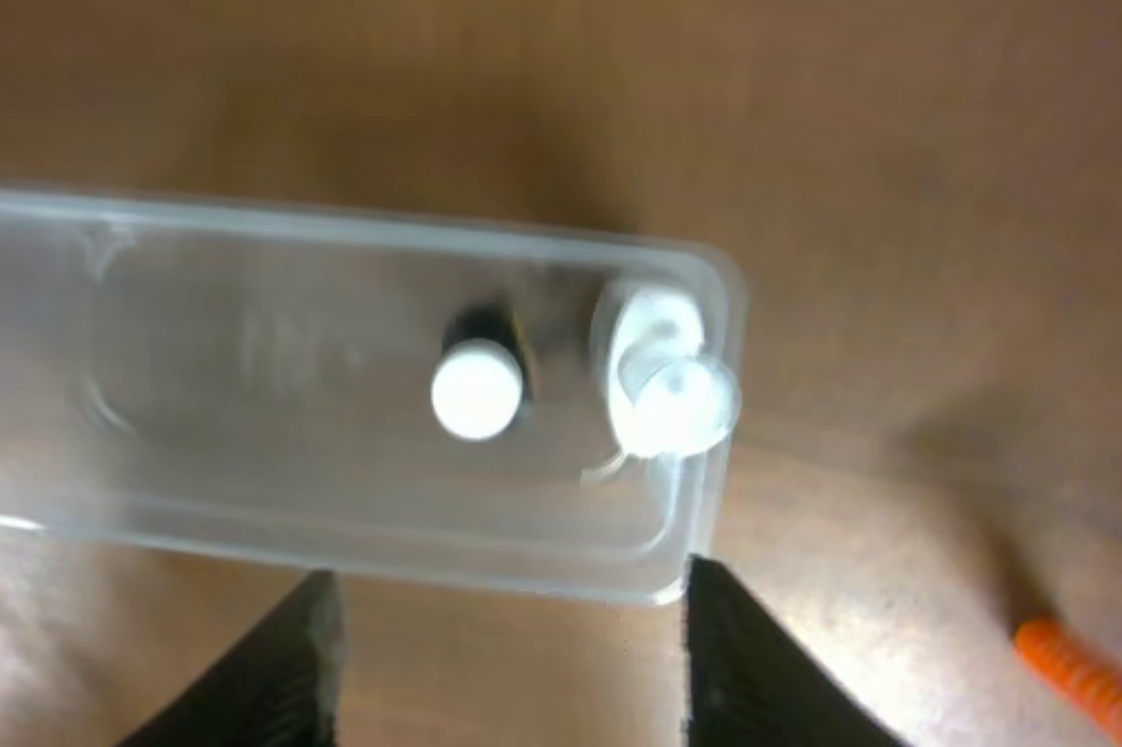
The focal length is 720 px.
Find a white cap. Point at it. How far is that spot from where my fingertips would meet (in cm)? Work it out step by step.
Where the fingertips would meet: pixel (483, 609), depth ≈ 9.5 cm
White cap: pixel (478, 383), depth ≈ 24.3 cm
Forward = object depth - fingertip depth = 24.3 - 9.5 = 14.8 cm
Right of the fingertips ≈ -0.2 cm
Down from the fingertips ≈ -2.2 cm
Total distance = √(forward² + right² + down²) = √(14.8² + (-0.2)² + (-2.2)²) = 15.0 cm
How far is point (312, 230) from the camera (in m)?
0.359
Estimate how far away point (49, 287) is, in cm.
37.4
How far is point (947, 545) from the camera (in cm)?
35.6
